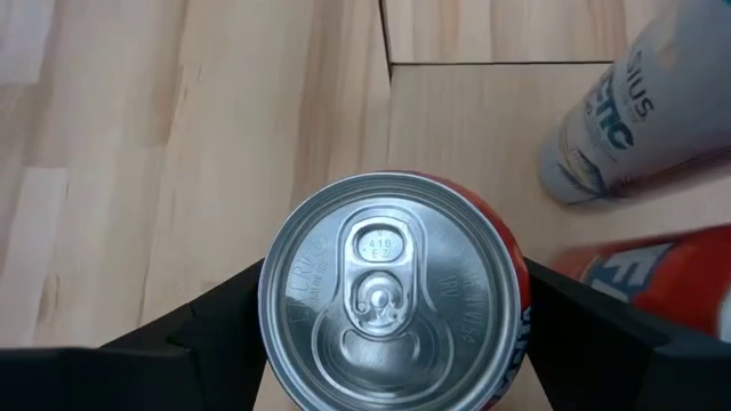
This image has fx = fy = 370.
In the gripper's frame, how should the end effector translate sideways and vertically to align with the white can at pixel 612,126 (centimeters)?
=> 7.7 cm right, 3.7 cm up
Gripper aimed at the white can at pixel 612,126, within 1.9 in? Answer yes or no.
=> no
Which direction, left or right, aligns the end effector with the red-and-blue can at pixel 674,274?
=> right
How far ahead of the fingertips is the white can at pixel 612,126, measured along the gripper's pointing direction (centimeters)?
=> 3.5 cm
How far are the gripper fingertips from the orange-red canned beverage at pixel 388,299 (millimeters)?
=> 32 mm
